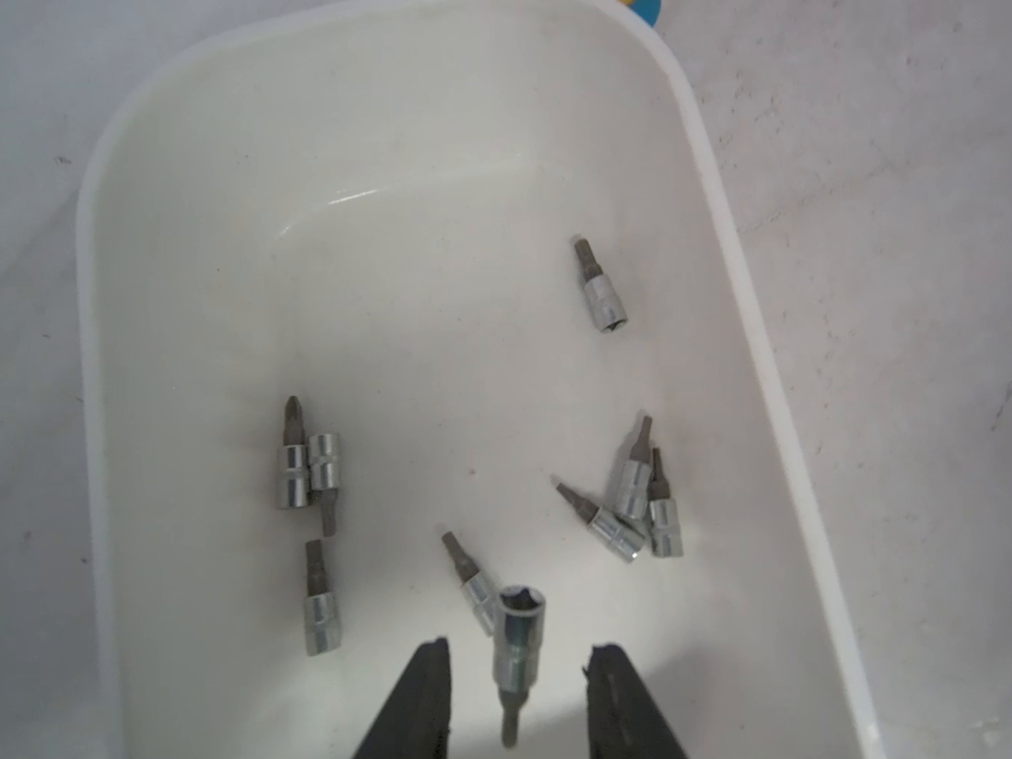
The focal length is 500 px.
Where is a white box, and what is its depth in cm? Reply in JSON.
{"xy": [365, 106], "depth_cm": 16.4}
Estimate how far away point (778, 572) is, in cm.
12.6
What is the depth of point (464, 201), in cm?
19.5
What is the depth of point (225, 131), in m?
0.154
